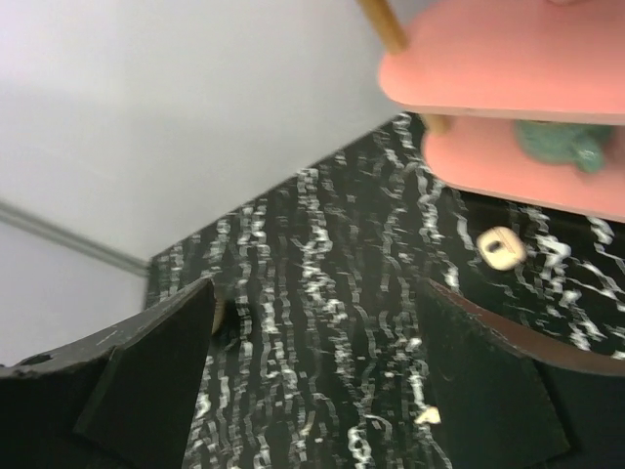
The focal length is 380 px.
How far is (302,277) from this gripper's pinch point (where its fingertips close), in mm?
528

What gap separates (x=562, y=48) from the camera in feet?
1.142

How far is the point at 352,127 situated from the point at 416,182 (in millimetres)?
186

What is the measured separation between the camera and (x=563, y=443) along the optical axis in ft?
0.201

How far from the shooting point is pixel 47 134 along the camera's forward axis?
0.656 metres

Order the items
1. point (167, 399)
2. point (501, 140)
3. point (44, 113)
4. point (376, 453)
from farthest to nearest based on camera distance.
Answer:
point (44, 113) > point (501, 140) > point (376, 453) > point (167, 399)

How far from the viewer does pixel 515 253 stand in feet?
1.520

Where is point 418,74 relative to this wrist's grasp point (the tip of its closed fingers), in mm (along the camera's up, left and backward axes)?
(210, -121, -294)

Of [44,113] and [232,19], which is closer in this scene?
[232,19]

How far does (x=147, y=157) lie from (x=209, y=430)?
1.661 feet

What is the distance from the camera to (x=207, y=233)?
90.6 centimetres

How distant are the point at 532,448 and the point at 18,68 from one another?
74.3 cm

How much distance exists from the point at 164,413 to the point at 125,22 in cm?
59.2

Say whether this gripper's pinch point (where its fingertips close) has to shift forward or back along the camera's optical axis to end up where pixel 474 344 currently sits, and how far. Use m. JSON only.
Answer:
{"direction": "back", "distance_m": 0.056}

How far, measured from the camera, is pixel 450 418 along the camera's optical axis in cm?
11.1

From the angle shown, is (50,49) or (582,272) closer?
(582,272)

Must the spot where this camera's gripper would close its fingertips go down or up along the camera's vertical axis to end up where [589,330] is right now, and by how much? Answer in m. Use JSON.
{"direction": "down", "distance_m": 0.079}

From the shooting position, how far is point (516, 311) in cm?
45.5

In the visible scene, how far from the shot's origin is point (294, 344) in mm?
622

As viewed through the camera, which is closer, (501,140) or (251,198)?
(501,140)

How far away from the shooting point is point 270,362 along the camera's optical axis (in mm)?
634

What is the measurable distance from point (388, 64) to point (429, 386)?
40.6cm

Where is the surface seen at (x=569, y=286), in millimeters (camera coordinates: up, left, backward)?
(-55, -290, -433)

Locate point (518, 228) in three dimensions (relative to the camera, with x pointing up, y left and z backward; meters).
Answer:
(0.014, -0.263, -0.496)

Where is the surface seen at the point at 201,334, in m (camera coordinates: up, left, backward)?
(-0.034, 0.040, -0.134)

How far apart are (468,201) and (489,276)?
119 millimetres

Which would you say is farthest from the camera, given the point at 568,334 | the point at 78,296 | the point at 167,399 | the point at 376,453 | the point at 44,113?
the point at 78,296
